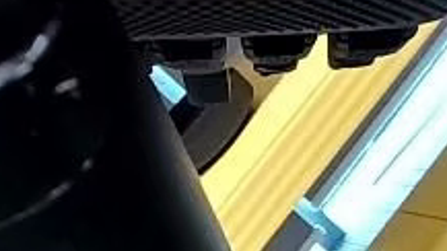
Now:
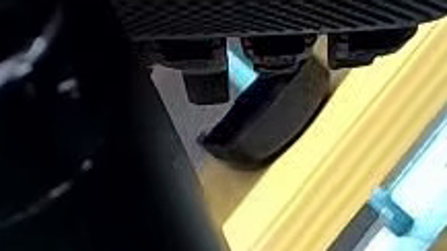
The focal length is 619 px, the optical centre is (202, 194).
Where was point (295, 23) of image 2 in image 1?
on the gripper
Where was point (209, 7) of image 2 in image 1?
on the gripper
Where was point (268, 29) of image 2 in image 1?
on the gripper
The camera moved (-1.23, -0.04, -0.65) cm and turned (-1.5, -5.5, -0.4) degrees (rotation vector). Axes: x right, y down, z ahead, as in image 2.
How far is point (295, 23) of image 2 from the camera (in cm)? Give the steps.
In image 1: it moves with the camera, so can't triangulate
Estimated depth ≈ 7.9 cm
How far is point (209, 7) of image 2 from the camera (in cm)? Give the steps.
In image 1: it moves with the camera, so can't triangulate
Estimated depth ≈ 7.0 cm
